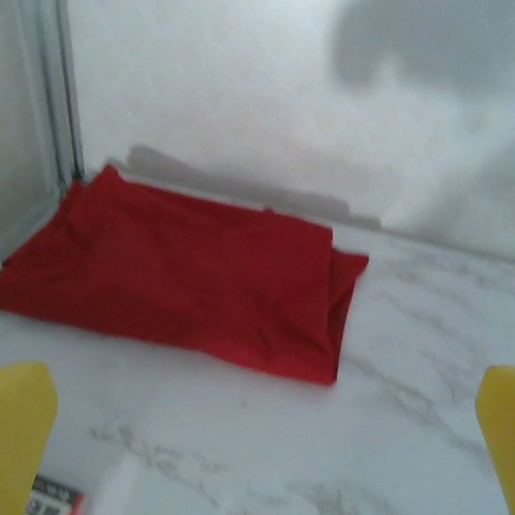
The folded red t-shirt at (x=188, y=274) length?
a: 0.308 metres
b: 0.540 metres
Answer: a
